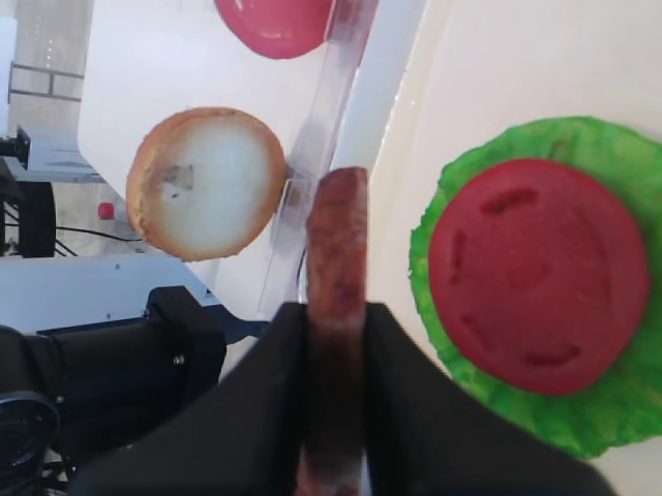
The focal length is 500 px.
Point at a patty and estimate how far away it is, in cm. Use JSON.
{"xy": [337, 233], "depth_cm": 10.8}
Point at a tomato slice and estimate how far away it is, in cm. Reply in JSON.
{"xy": [533, 274], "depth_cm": 18.3}
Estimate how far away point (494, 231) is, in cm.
19.5
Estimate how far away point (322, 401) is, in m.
0.104
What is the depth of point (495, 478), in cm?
5.4
